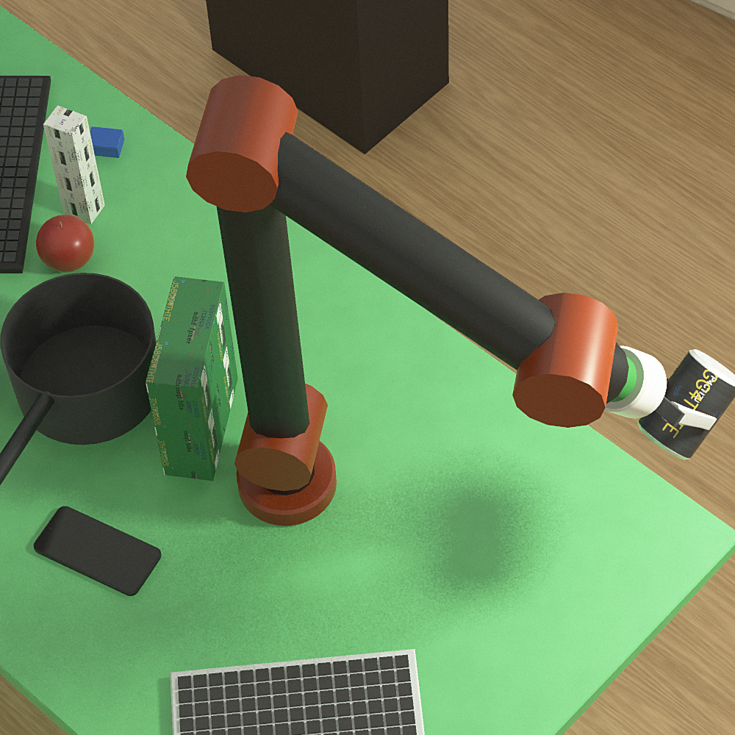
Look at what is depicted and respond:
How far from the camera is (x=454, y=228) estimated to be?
14.138ft

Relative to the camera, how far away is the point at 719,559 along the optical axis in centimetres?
286.0

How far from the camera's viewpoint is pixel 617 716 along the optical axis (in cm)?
371.7

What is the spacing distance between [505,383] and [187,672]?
588 mm

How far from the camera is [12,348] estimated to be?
9.855 feet

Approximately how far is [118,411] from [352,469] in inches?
12.30

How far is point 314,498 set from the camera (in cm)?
288.9

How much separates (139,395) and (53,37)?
6.041 ft

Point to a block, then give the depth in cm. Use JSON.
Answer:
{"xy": [106, 141], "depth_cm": 325.8}

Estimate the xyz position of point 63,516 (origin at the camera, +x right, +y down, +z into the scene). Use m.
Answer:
(-0.390, 0.191, 2.918)

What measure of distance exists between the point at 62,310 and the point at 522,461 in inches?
25.65

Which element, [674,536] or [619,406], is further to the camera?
[674,536]

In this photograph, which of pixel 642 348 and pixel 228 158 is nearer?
pixel 228 158

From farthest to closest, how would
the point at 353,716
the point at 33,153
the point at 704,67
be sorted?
the point at 704,67
the point at 33,153
the point at 353,716

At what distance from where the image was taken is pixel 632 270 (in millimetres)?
4238

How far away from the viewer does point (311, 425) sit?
2818 millimetres

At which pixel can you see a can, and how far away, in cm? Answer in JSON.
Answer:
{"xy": [694, 393], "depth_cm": 259.0}

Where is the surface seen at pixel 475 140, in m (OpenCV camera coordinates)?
(0.211, -0.442, 4.431)

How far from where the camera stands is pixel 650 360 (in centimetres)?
249.4
